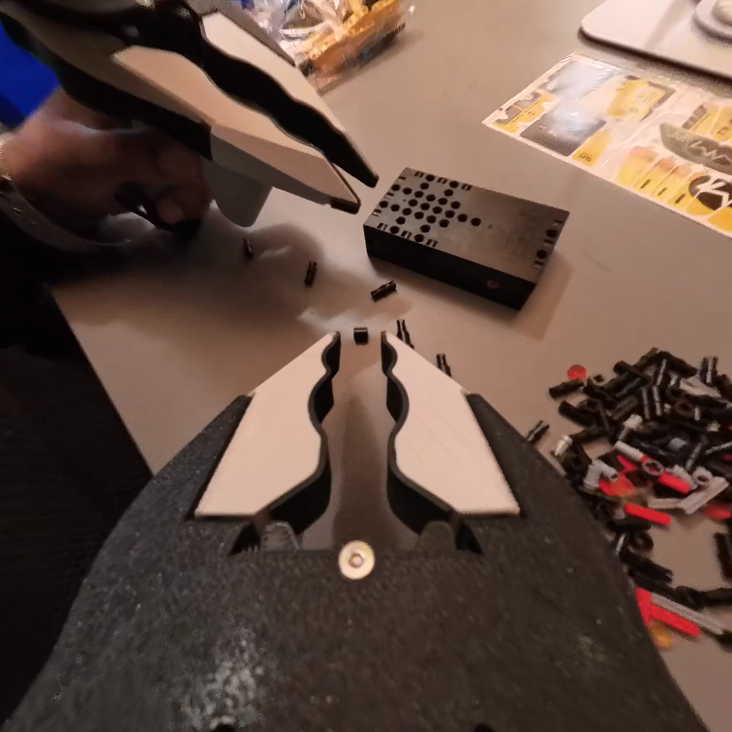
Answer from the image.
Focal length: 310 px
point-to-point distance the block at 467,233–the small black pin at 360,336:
0.085m
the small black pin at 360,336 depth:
0.181m
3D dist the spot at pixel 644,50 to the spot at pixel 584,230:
0.210m
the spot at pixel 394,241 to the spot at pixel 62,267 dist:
0.252m
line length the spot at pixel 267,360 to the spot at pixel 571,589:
0.168m
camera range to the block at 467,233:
0.176m
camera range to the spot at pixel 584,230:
0.198m
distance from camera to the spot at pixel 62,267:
0.233m
